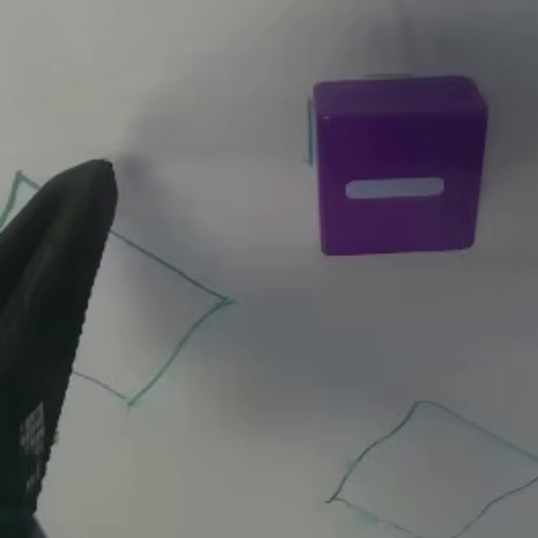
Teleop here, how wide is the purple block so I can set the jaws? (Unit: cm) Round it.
about 3 cm
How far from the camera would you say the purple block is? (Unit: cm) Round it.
about 12 cm
